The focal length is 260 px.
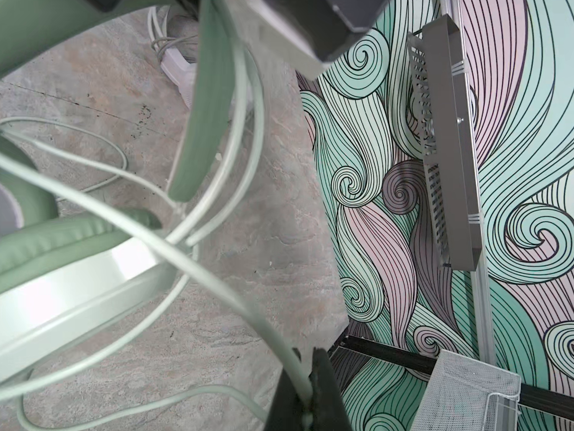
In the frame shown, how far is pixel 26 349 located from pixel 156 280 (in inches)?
2.07

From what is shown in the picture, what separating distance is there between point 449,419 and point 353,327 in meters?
0.391

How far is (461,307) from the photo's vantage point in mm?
607

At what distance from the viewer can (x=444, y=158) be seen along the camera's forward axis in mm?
418

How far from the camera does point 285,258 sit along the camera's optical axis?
0.651m

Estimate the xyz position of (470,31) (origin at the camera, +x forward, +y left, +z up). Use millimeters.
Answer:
(470, -354, 332)

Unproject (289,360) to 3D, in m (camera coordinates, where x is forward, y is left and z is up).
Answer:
(0.082, -0.001, -0.043)

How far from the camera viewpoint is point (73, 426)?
0.357m

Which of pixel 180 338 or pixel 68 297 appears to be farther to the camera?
pixel 180 338

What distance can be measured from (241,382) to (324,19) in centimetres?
60.5

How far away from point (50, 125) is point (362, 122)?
600mm

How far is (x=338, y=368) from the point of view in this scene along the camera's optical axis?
30.78 inches

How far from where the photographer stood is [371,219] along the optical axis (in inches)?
28.11

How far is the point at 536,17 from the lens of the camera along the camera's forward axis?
407 millimetres

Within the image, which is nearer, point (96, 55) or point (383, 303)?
point (96, 55)

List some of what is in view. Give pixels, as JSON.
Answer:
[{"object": "thin mint cable", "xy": [207, 275]}]

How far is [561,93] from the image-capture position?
1.338 feet

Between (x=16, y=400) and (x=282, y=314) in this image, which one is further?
(x=282, y=314)
